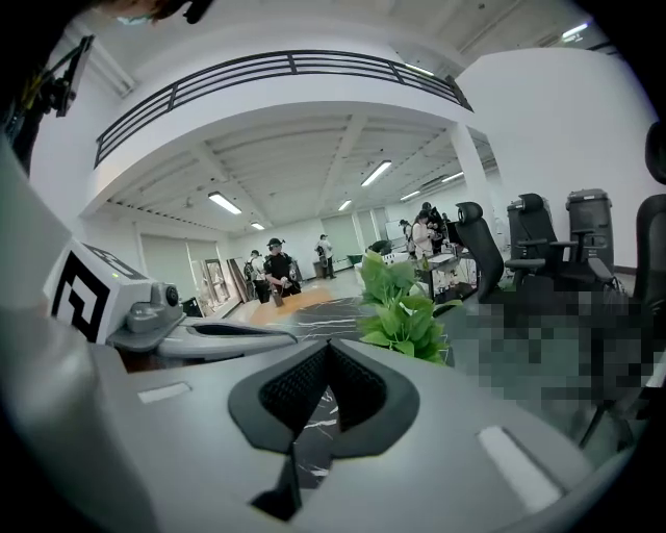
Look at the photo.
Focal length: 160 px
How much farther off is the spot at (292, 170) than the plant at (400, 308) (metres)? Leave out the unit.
2.35
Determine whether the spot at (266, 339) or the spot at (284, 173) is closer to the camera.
spot at (266, 339)
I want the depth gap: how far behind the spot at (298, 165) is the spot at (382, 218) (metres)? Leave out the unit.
2.46
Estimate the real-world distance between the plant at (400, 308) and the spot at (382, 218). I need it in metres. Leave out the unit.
5.18
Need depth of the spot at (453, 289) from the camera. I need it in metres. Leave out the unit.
1.89
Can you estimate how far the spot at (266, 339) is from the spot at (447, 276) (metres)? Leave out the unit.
2.48
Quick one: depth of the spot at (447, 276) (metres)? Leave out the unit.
1.93
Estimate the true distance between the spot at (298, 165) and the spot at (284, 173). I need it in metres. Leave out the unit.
0.33
